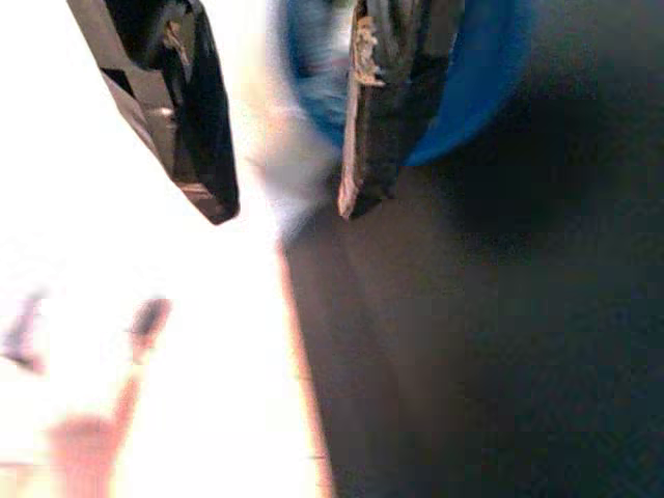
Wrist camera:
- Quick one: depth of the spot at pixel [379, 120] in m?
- 0.07 meters
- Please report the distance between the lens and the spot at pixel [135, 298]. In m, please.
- 0.91 meters
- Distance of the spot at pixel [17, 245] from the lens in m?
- 0.79 meters
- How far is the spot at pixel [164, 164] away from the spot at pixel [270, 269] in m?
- 0.78 meters
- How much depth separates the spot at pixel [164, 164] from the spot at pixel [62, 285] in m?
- 0.78 meters
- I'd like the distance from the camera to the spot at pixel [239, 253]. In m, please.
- 0.89 meters
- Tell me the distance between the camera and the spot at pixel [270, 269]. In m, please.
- 0.85 meters
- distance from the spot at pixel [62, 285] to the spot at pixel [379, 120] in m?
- 0.97 meters
